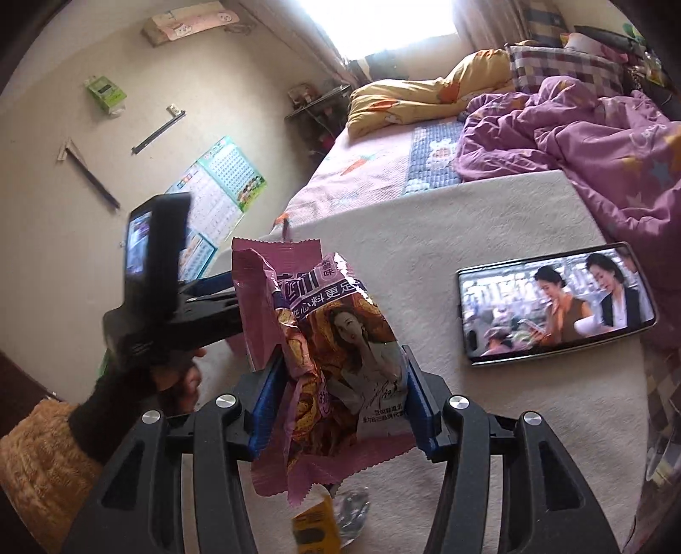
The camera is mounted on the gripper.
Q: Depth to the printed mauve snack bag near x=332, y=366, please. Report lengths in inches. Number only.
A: 3.9
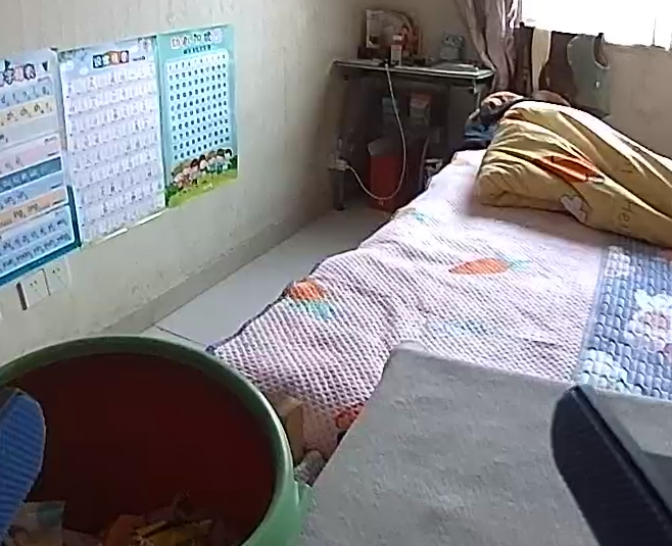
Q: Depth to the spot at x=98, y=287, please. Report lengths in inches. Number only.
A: 72.0
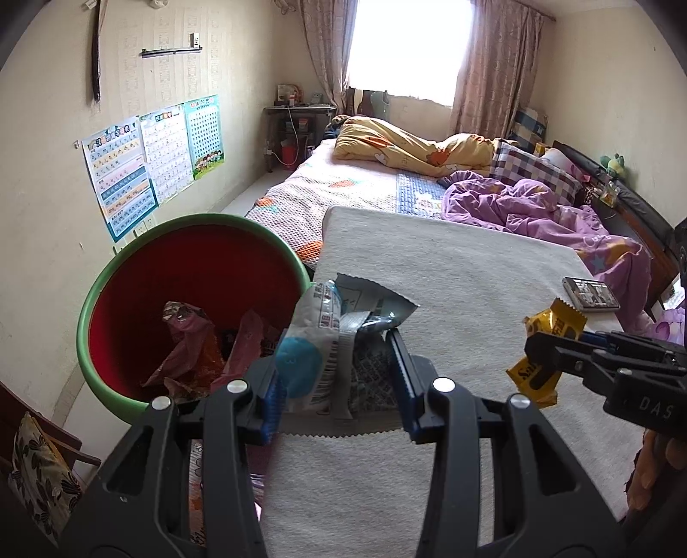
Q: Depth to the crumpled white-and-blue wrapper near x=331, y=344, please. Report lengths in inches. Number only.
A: 3.6
